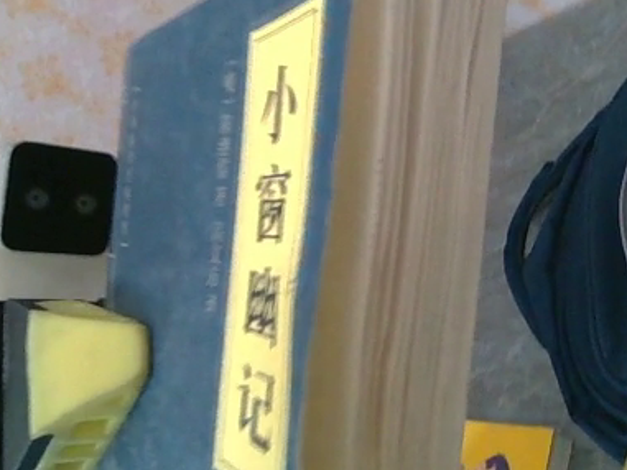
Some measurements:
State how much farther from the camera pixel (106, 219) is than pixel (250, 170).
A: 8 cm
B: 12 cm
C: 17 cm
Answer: B
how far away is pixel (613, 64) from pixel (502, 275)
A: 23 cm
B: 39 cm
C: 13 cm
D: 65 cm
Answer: A
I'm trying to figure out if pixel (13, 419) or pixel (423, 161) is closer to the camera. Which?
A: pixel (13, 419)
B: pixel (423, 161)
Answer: B
